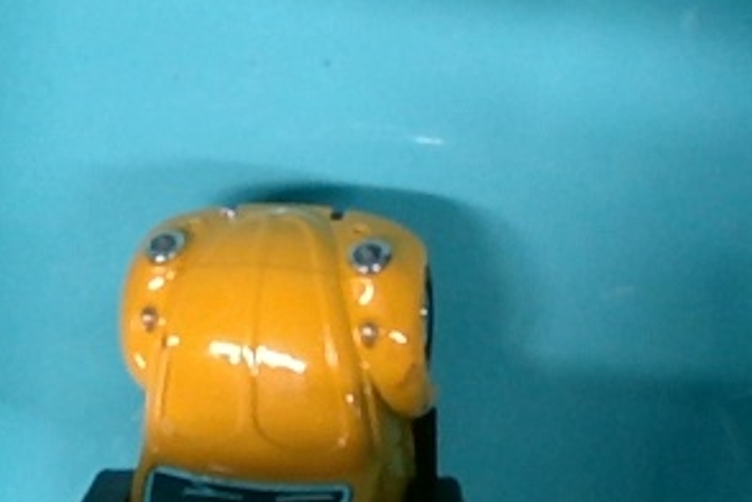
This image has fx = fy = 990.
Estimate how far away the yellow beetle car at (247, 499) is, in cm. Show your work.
Actual span ≈ 3.9 cm
Endpoints: (134, 499), (405, 499)
Span in the image = 405 − 134 = 271 px
Distance from the camera = focal length × actual span / span in the image = 990 × 3.9 / 271 = 14.2 cm
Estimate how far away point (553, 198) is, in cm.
16.0
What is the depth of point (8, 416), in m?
0.207
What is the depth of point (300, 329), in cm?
13.8
